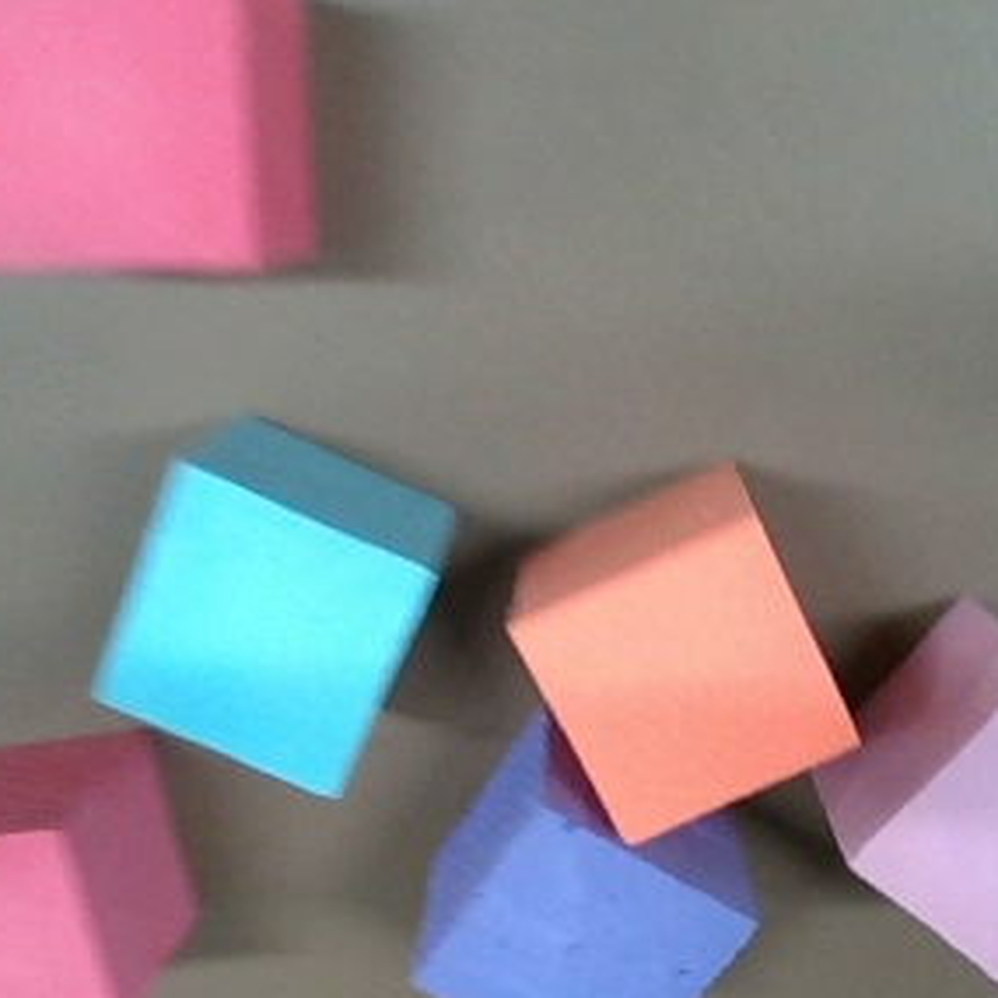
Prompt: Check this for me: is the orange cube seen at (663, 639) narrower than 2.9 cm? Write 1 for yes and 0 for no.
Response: 0

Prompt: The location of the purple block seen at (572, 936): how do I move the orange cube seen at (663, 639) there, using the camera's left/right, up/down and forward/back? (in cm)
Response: 2.0 cm left, 7.1 cm down, 2.7 cm forward.

